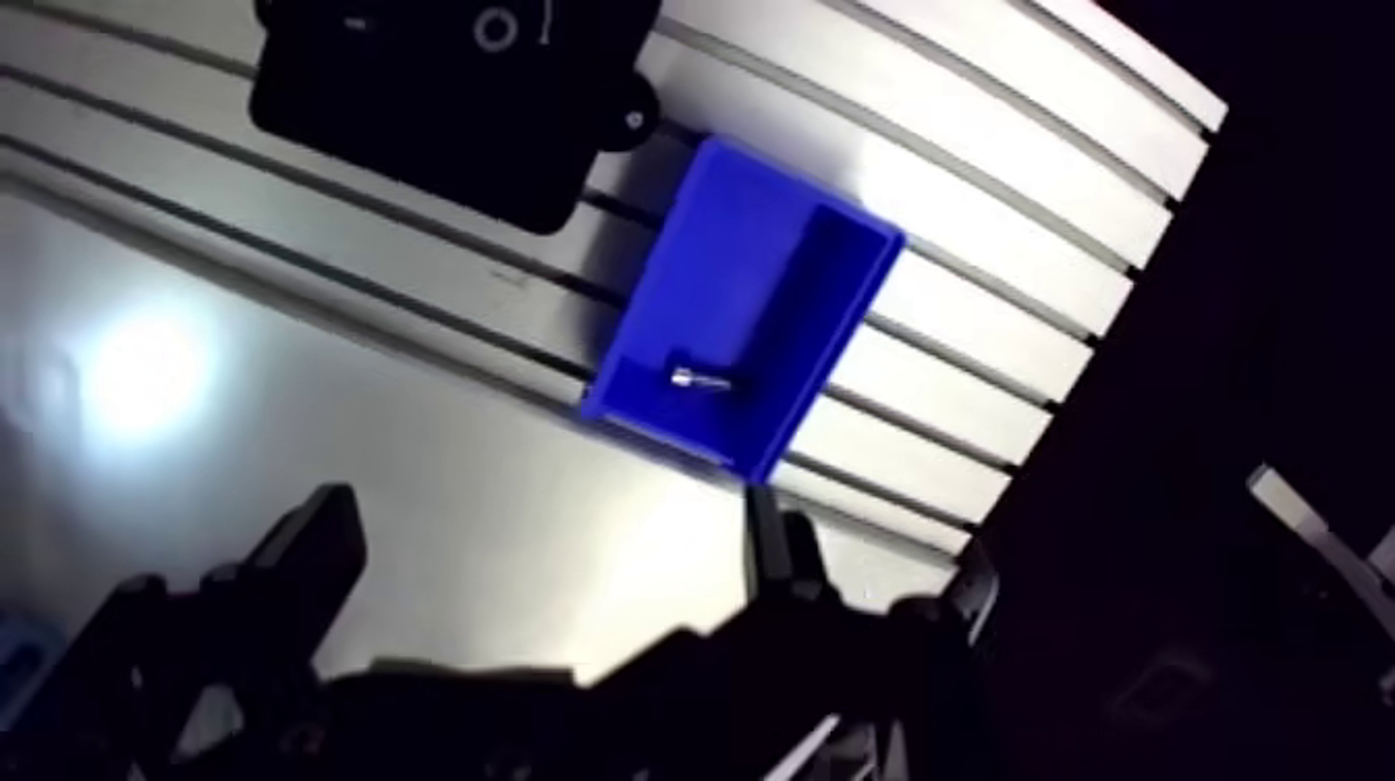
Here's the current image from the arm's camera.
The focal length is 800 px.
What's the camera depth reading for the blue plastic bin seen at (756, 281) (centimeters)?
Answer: Close to 43.2 cm.
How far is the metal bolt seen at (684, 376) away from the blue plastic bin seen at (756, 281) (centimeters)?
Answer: Roughly 6.8 cm in a straight line.
